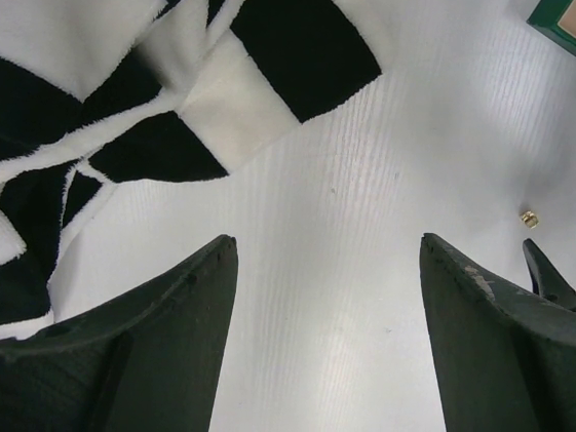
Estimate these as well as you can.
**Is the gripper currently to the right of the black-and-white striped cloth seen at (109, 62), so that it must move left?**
Yep.

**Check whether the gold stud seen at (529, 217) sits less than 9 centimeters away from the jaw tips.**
Nope.

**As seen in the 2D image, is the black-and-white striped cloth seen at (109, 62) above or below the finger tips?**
Above.

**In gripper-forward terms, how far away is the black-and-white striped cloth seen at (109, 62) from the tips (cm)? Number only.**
6.2

